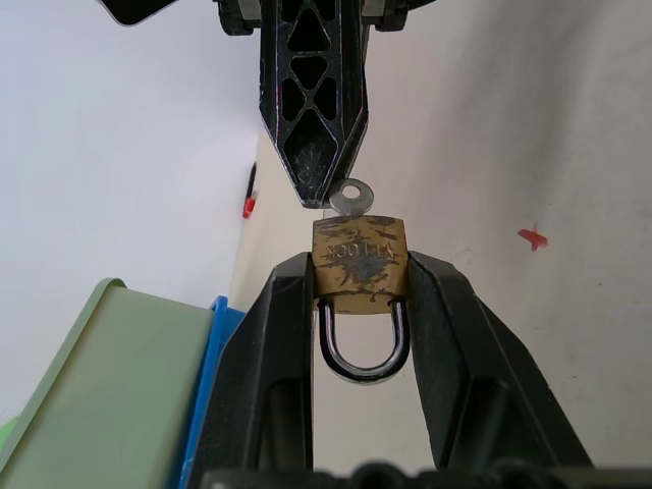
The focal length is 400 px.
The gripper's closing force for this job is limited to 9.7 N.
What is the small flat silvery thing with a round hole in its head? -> It is a key.
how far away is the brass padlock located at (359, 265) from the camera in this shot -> ~91mm
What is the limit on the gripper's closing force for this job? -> The closing force is limited to 9.7 N.
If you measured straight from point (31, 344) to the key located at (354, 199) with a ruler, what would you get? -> ~670mm
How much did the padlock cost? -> The photo can't tell me that.
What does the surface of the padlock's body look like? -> It is worn and scratched, with dark patches over the brass colour and raised lettering.
